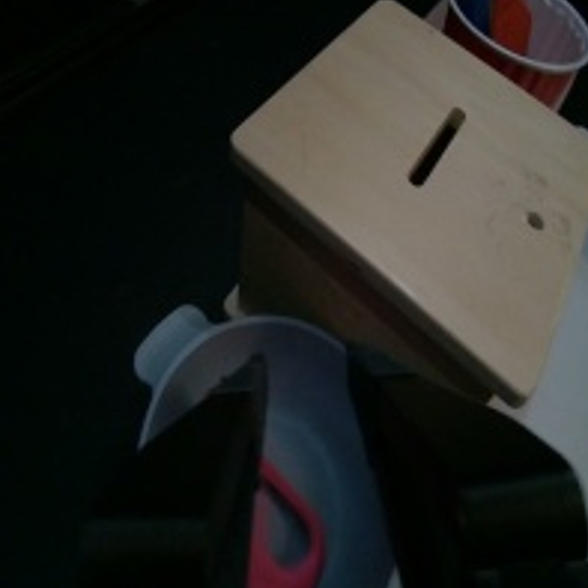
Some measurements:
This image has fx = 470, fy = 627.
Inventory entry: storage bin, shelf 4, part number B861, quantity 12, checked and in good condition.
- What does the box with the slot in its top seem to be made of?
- It seems to be made of light-colored wood.
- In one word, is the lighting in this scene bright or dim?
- Dim
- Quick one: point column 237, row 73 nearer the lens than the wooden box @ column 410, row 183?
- no
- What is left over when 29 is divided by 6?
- The remainder is 5, because 6 times 4 is 24.
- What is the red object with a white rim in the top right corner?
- It looks like a red cup with a white inside.
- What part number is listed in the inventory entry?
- Part number B861
